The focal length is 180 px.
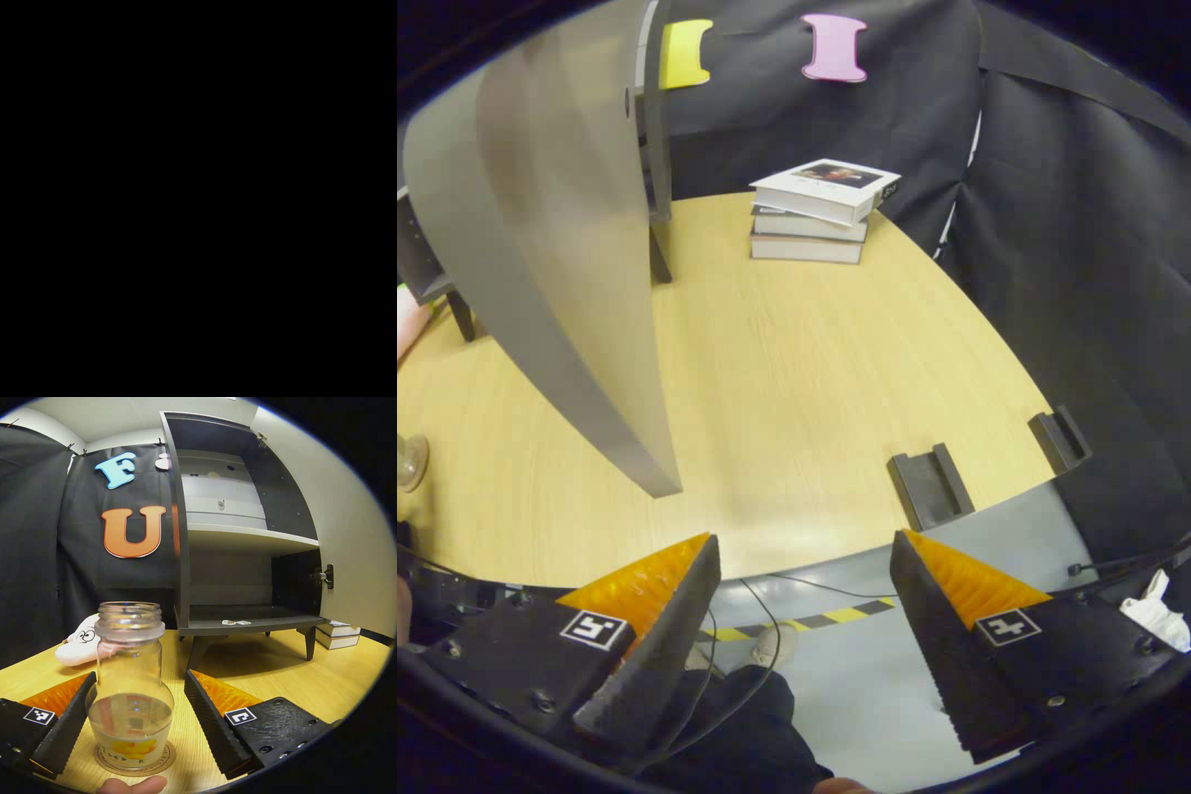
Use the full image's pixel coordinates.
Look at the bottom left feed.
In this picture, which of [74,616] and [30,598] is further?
[74,616]

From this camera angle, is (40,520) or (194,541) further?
(40,520)

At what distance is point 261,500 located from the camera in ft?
1.870

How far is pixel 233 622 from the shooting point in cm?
34.9

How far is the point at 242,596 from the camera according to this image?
1.927 feet

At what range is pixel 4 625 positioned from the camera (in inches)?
13.73

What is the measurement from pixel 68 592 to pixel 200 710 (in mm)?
809

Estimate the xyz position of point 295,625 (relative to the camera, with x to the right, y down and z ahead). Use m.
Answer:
(0.218, 0.071, 0.342)

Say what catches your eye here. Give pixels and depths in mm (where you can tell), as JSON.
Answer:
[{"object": "coaster", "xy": [143, 771]}, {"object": "bottle", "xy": [130, 683]}, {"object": "wooden table", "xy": [324, 683]}, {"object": "soft white toy", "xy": [78, 646], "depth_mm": 301}, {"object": "cabinet", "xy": [236, 541], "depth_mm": 359}]

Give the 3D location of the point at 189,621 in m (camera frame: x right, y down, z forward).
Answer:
(-0.016, 0.060, 0.352)

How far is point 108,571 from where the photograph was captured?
0.661m

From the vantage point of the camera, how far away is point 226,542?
1.232ft

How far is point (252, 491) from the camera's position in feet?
1.881

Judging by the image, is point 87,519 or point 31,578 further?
point 87,519

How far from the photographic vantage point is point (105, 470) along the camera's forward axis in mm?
639

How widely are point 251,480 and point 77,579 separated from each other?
3.045ft

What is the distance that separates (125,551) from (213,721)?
0.728m

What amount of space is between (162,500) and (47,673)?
85.3cm
